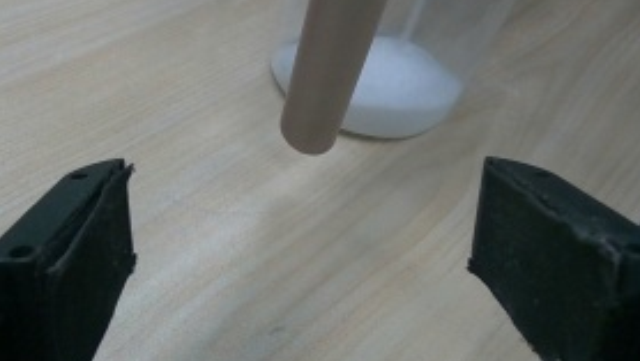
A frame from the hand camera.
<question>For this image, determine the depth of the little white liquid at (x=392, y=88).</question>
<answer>6.8 inches.</answer>
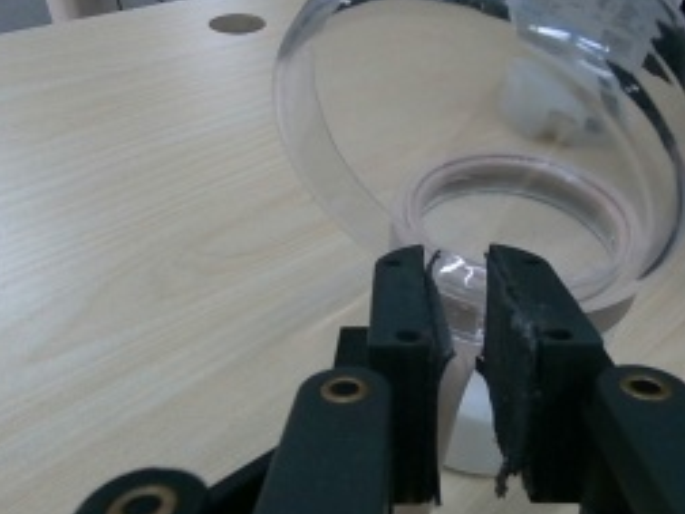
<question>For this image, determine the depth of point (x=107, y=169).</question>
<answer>14.0 inches.</answer>
